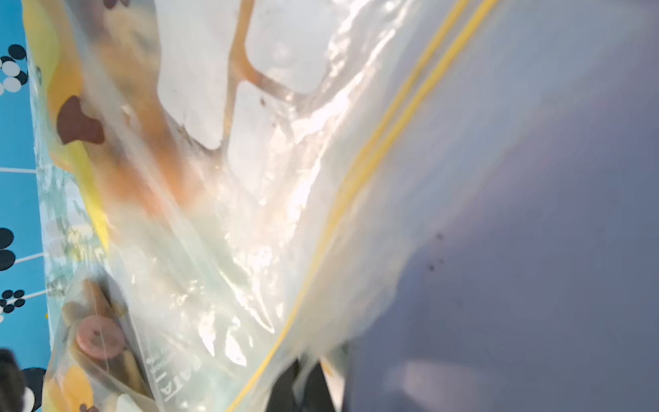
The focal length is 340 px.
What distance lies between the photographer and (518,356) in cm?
7.5

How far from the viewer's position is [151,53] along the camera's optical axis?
0.306 feet

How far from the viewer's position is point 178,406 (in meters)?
0.163

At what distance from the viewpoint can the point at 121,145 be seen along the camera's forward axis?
0.120 metres

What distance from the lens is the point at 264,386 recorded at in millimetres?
91

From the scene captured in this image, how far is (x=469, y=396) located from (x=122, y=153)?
131 millimetres

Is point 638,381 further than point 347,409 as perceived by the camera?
No

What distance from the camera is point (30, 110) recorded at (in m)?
0.381

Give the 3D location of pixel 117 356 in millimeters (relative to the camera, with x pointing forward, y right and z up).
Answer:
(200, -132, -87)

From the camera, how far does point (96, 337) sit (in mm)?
205

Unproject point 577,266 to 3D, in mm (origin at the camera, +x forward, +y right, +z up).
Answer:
(67, 44, -10)

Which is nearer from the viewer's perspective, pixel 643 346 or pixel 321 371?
pixel 643 346

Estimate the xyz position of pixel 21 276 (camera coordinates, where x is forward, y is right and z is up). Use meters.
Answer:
(0.423, -0.429, -0.093)

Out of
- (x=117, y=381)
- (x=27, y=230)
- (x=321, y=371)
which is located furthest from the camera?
(x=27, y=230)

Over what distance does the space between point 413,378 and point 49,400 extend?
24.5 cm

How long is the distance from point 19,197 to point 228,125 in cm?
49.4

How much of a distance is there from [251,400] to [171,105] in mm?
78

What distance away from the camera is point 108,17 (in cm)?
10.2

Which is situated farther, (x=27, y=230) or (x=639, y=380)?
(x=27, y=230)

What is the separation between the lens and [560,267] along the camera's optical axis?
0.069 meters

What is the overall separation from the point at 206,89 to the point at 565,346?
0.094m

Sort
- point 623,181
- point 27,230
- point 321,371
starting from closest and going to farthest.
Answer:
point 623,181, point 321,371, point 27,230

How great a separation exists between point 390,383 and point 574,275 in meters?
0.049
